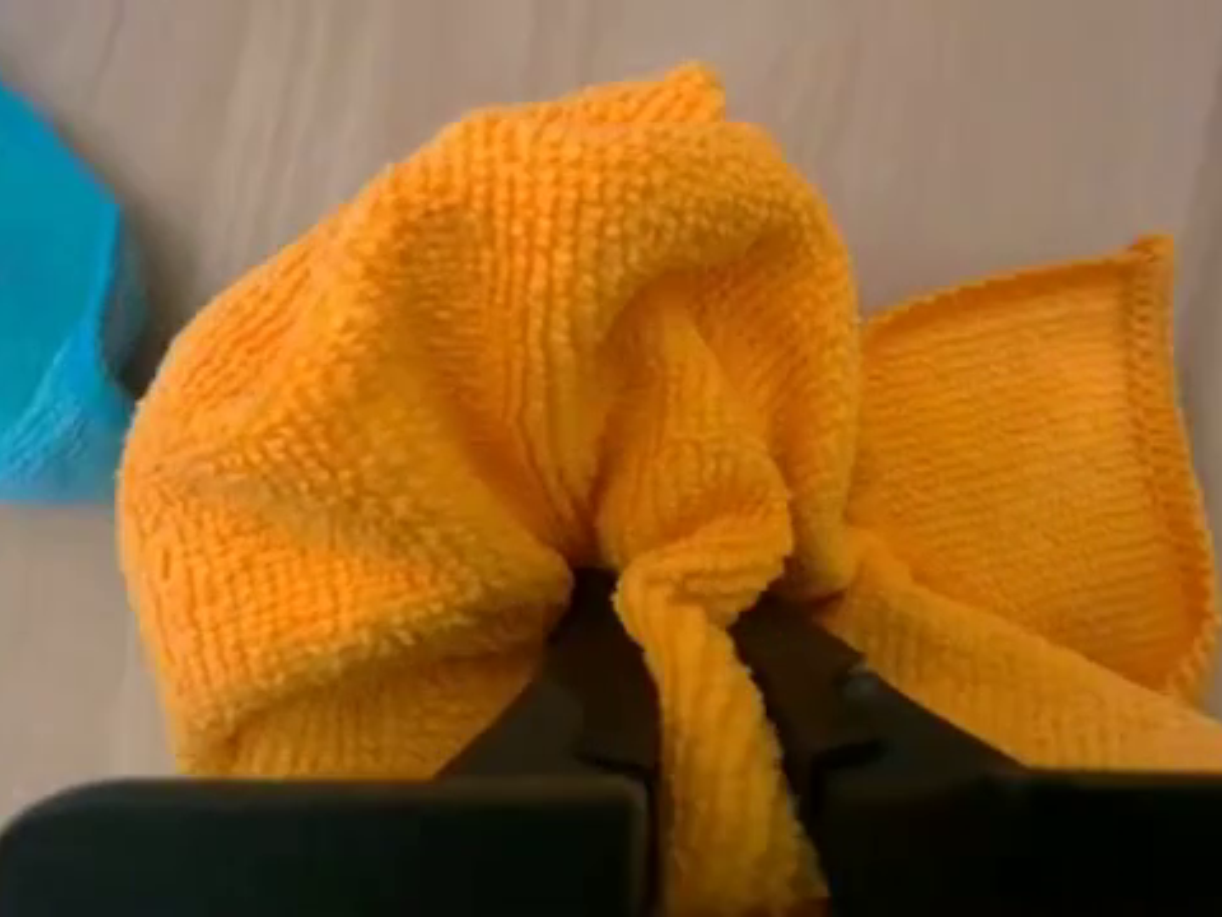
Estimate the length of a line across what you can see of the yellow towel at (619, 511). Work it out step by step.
True size ≈ 13.1 cm
Edge pixels: (141, 617), (1170, 391)
Apparent size = √((1170 - 141)² + (617 - 391)²) = 1054 px
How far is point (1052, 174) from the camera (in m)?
0.115
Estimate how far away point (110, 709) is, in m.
0.124
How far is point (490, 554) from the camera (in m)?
0.087
